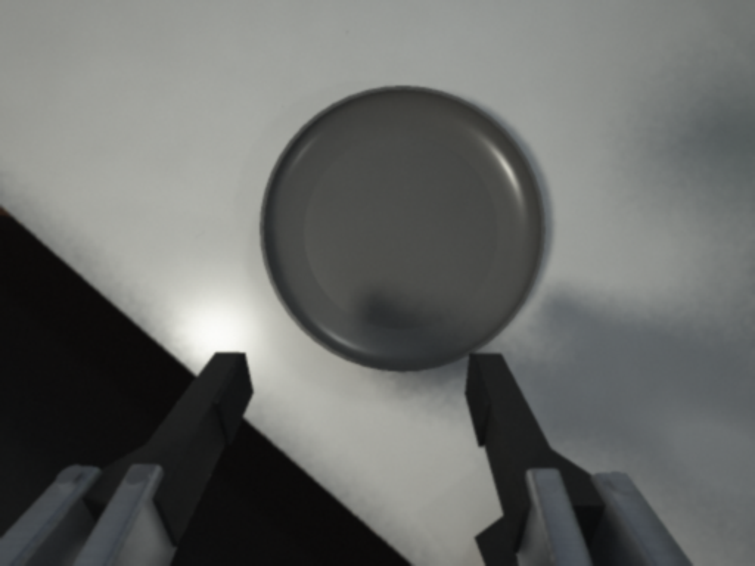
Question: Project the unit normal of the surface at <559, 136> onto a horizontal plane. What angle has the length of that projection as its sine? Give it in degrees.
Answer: 0 deg

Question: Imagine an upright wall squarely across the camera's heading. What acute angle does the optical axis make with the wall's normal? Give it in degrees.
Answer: 89 deg

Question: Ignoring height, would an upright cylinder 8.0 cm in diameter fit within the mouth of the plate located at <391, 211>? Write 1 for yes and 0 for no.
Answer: 1

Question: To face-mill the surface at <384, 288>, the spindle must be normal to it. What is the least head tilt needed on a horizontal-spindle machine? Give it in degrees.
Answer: 90 deg

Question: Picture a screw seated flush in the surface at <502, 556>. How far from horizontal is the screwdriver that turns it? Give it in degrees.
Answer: 0 deg

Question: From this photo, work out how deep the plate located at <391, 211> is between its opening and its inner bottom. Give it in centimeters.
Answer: 1.3 cm

